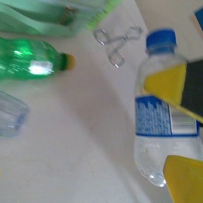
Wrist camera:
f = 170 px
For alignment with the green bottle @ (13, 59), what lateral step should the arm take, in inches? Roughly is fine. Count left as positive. +3
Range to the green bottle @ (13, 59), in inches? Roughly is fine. 8
